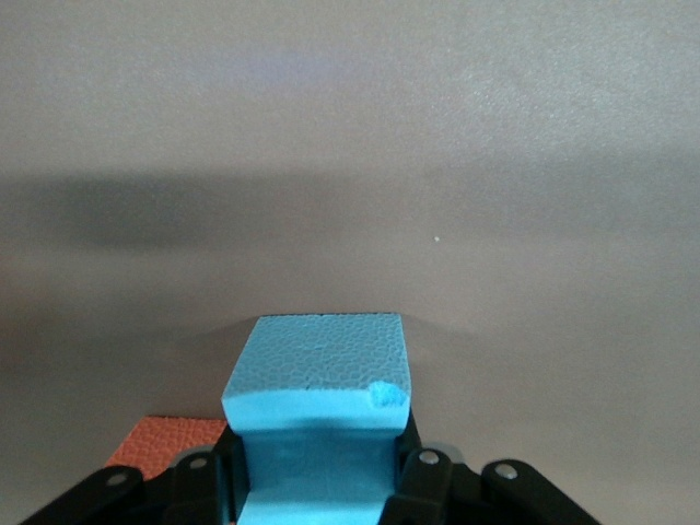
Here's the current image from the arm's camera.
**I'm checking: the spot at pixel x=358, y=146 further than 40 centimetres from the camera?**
No.

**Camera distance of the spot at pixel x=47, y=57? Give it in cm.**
I'd say 15.2 centimetres.

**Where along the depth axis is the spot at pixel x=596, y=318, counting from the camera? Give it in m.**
Estimated at 0.174 metres.

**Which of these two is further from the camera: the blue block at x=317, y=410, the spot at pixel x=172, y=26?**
The spot at pixel x=172, y=26.

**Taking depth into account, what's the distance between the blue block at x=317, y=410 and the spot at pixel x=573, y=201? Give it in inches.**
My estimate is 4.8 inches.

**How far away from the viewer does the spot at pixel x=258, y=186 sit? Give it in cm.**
The spot at pixel x=258, y=186 sits about 16.3 centimetres away.

